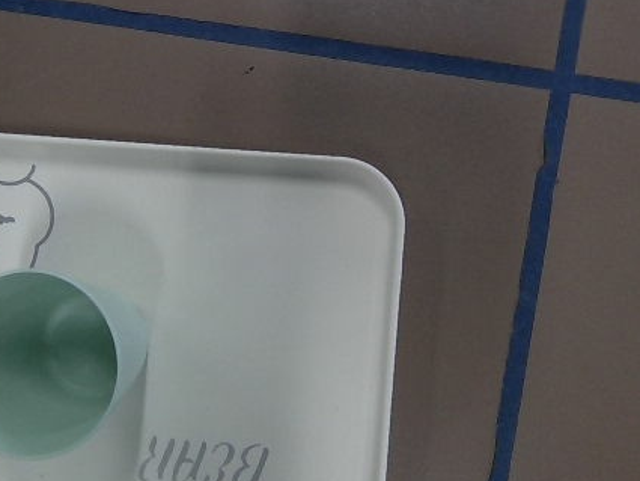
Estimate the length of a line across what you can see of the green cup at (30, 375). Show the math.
True size: about 8.1 cm
Edges: (30, 272), (30, 457)
Size in pixels = 457 - 272 = 185 px
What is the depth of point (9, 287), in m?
0.309
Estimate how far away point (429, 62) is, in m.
0.358
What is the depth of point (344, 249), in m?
0.354
